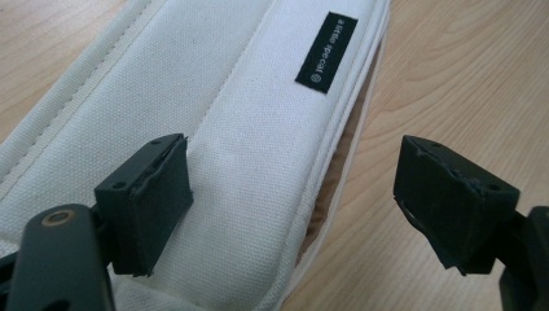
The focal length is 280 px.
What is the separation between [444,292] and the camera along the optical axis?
0.13 metres

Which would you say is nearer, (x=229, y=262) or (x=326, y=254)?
(x=229, y=262)

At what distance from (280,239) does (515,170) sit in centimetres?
14.3

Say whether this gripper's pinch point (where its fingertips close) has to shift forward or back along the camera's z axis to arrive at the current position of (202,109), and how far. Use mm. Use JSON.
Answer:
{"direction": "forward", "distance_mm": 18}

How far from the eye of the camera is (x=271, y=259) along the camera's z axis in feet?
0.32

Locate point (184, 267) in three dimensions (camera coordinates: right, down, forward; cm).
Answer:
(-3.1, 3.9, 9.7)

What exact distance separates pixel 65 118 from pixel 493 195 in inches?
5.77

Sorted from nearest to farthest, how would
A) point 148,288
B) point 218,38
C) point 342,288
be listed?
point 148,288, point 342,288, point 218,38

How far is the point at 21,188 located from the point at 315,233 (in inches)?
4.52

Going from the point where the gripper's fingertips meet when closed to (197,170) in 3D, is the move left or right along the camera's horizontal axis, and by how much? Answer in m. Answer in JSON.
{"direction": "left", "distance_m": 0.041}

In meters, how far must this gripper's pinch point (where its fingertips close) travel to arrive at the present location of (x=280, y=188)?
0.01

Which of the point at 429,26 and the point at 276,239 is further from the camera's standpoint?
the point at 429,26

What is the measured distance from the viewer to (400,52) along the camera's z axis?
172mm

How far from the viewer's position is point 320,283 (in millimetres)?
120

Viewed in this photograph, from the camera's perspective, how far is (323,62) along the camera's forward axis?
13.9 cm

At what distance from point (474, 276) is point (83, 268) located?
0.15m

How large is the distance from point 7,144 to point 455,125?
209mm

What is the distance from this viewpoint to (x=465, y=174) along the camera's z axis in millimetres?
73

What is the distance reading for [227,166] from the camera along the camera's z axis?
0.373 feet

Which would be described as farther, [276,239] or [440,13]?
[440,13]

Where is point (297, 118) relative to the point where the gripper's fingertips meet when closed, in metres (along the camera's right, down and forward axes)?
(0.000, -0.018, 0.011)

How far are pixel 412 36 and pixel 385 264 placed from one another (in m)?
0.14

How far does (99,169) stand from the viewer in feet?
0.35

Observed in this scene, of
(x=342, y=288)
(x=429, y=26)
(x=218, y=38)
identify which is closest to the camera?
(x=342, y=288)

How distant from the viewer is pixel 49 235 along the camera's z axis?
0.06 meters

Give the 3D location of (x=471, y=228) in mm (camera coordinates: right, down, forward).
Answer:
(48, 18, 69)

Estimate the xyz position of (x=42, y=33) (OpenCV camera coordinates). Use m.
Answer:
(-0.121, -0.064, 0.145)
